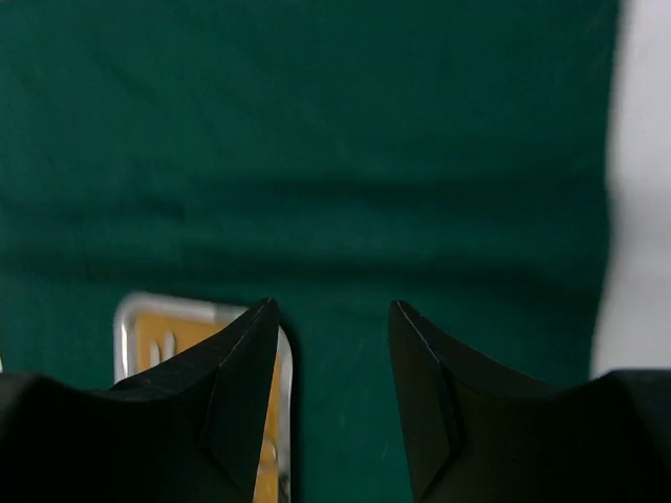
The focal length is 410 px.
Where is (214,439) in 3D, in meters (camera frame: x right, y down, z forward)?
(-0.022, 0.035, 0.076)

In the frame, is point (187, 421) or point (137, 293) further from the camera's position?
point (137, 293)

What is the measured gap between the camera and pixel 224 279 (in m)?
0.347

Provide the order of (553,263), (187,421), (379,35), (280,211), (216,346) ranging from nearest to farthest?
(187,421)
(216,346)
(553,263)
(379,35)
(280,211)

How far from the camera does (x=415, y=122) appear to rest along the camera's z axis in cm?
27.7

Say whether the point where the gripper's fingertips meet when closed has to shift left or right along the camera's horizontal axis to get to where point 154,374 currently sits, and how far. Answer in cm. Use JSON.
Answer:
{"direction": "left", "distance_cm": 3.2}

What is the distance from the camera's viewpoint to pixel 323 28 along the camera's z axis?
0.299 metres

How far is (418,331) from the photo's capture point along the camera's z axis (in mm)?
106

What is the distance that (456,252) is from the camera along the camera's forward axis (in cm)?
27.1

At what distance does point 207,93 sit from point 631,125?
0.302 m

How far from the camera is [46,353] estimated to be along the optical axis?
45.1cm

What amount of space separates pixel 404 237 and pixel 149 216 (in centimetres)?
23.6

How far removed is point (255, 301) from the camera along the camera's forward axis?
1.104ft

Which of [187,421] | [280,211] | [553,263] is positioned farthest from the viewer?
[280,211]

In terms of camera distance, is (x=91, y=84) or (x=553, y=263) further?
(x=91, y=84)

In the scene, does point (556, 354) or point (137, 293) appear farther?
point (137, 293)

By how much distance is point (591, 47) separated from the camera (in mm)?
235

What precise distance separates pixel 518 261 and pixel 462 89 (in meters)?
0.115

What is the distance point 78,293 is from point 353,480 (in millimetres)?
325

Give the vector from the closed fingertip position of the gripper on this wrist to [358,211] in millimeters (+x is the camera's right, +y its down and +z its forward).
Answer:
(21, -47, 147)

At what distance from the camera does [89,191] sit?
1.324ft

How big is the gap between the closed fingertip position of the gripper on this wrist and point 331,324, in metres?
0.167

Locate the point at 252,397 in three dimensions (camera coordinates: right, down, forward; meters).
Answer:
(-0.022, 0.039, 0.109)

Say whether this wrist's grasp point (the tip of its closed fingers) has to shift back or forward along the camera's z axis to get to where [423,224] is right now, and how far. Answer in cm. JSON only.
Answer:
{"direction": "forward", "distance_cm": 12.9}

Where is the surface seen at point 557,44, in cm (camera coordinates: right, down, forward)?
(13.3, -12.2, 24.2)

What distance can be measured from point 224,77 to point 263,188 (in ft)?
0.321

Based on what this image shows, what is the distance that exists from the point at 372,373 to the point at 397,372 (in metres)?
0.187
